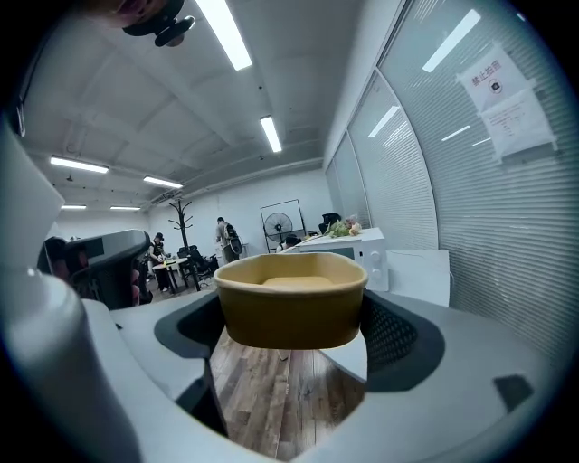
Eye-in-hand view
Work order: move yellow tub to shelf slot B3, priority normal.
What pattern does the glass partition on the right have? It has fine horizontal stripes running across it.
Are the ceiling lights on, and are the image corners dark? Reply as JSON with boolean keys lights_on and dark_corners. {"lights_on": true, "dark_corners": true}
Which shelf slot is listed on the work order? Slot B3
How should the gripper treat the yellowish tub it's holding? Keep a light, even squeeze on its sides and hold it level so it doesn't deform or spill anything inside.
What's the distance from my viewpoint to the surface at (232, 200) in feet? 16.2
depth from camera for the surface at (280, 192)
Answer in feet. 15.6
